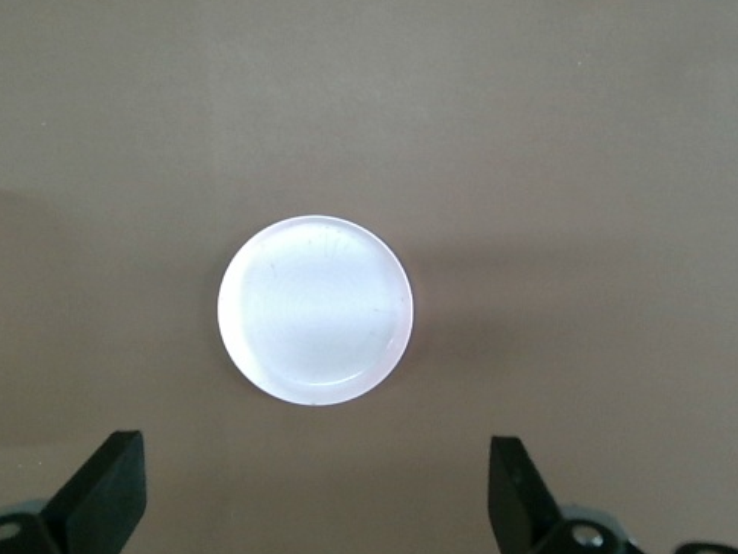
**Question:** Before grasping the plate at column 315, row 294, should you move the gripper right?
**Answer:** No.

**Question:** Estimate how much forward motion is left before the fingertips come level with the plate at column 315, row 294. Roughly is fine.
**Answer:** 41 centimetres.

